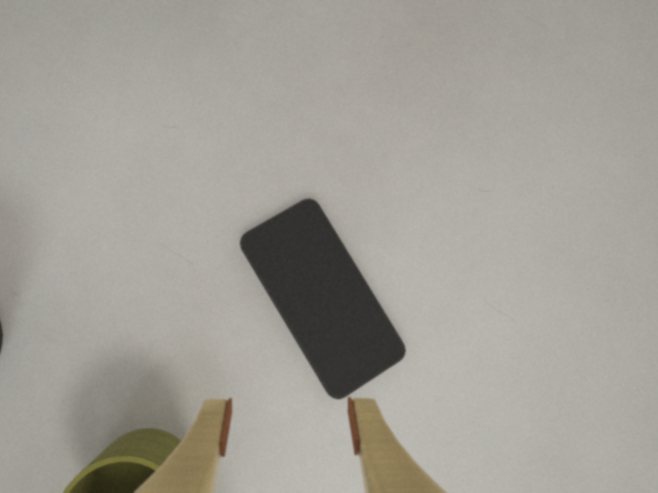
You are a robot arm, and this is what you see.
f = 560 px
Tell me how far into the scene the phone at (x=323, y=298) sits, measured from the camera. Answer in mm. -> It's about 432 mm away.
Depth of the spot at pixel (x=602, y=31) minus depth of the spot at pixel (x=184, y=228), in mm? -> 89 mm behind.
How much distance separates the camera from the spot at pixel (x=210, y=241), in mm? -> Looks like 432 mm.
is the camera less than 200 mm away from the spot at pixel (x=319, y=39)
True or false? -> False.
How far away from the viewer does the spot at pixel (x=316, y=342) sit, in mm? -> Around 426 mm.
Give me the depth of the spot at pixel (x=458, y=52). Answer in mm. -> 491 mm or so.
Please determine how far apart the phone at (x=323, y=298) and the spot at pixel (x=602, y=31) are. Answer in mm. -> Approximately 356 mm.
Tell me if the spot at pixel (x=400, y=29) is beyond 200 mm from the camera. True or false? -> True.
